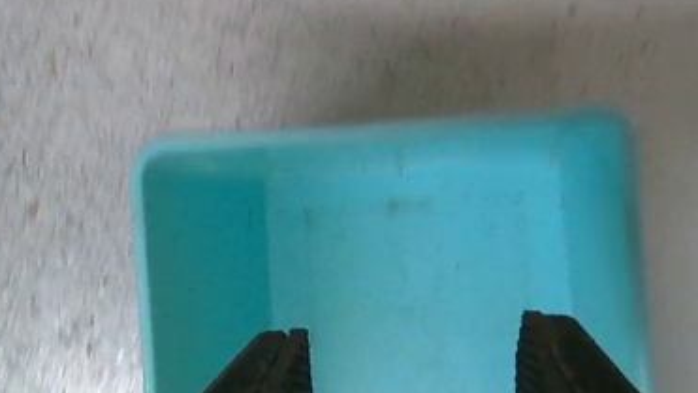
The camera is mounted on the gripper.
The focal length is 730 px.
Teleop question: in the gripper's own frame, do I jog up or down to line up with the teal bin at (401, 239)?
down
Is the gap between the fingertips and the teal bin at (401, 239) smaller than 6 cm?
no
